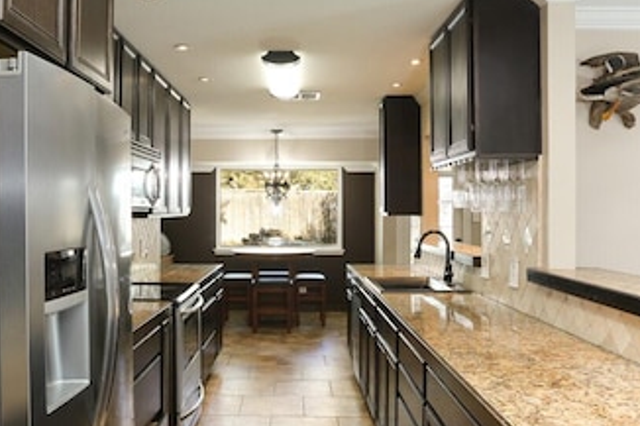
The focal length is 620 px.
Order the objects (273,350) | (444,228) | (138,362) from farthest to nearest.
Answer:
(273,350) > (444,228) > (138,362)

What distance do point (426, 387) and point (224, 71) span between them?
10.4ft

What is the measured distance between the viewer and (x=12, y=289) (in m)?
1.36

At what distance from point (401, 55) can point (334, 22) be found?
928 mm

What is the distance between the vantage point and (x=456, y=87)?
329 cm

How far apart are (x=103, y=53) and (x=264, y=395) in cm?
322

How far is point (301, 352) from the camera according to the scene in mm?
6286

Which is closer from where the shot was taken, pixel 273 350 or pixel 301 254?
pixel 273 350

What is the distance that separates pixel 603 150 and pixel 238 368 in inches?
142

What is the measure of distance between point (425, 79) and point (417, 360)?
310 cm

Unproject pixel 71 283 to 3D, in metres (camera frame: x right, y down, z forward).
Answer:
(-0.65, 0.18, 1.56)

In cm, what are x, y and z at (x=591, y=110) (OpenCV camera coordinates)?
(142, -54, 337)

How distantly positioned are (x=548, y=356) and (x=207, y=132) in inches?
267

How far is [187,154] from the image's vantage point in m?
5.67

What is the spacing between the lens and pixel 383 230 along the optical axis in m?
8.03

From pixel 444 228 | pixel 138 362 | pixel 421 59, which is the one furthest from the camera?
pixel 444 228

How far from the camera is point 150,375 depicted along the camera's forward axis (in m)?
2.86

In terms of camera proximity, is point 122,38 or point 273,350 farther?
point 273,350

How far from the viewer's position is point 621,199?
341 centimetres

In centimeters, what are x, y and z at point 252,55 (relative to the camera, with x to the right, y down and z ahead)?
(-48, -108, 426)

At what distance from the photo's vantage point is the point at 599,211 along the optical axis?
11.2 feet

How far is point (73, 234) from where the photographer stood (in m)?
1.56

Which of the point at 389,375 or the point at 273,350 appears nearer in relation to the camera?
the point at 389,375
